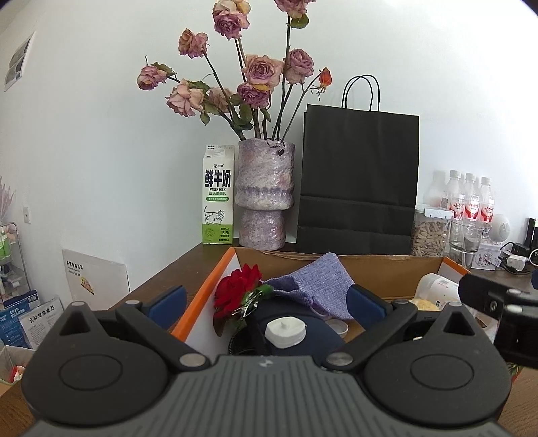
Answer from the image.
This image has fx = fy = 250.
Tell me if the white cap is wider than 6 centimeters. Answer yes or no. No
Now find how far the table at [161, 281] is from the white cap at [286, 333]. They're about 28.6 centimeters apart.
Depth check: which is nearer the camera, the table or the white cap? The white cap, I think.
